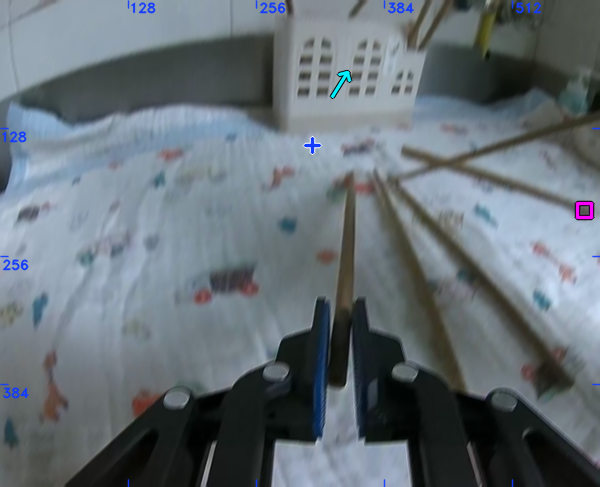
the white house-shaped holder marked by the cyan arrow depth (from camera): 32.7 centimeters
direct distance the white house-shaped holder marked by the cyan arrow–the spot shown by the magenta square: 32.1 centimeters
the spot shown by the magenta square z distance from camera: 26.1 centimeters
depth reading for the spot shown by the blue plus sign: 34.7 centimeters
